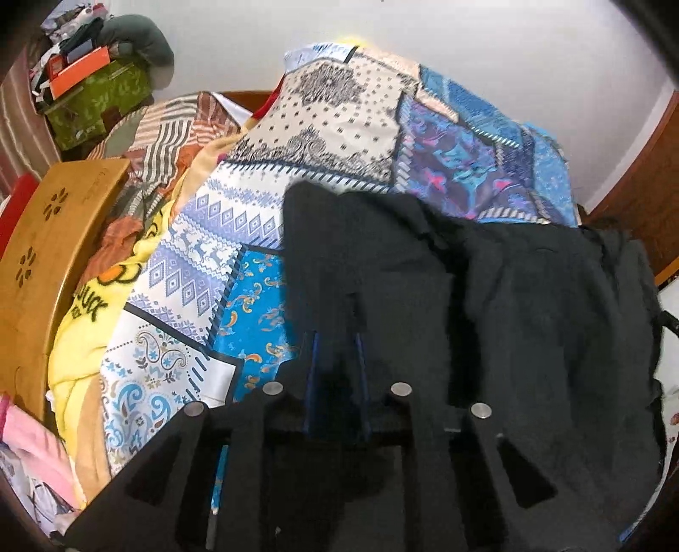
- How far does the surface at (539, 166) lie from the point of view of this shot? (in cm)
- Roughly 41.1 cm
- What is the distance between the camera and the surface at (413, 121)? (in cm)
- Roughly 32.4 cm
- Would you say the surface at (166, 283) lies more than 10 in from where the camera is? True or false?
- False
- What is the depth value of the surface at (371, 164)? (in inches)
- Roughly 11.2 in
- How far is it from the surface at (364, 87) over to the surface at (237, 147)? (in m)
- Roughly 0.196 m
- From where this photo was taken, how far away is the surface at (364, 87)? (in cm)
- Roughly 30.1 cm
